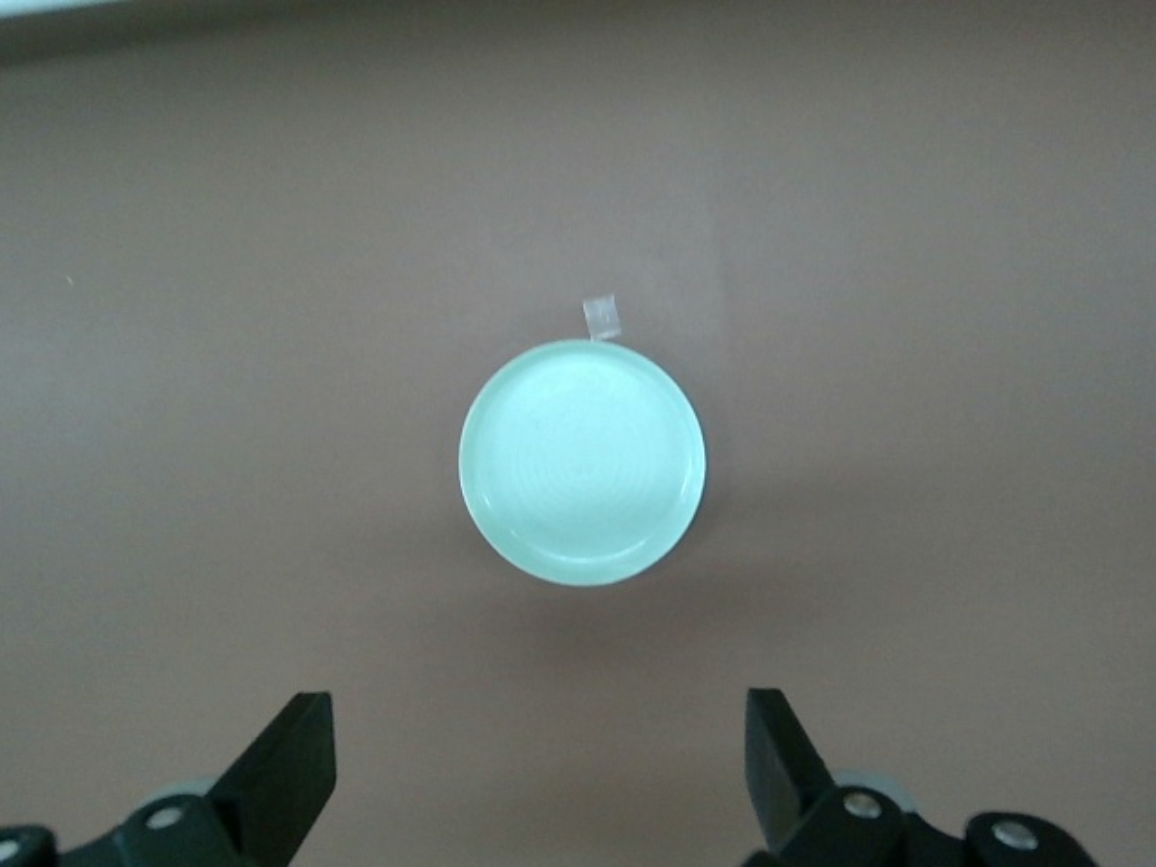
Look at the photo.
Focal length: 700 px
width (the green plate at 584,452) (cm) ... 18.3
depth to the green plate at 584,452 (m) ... 0.532
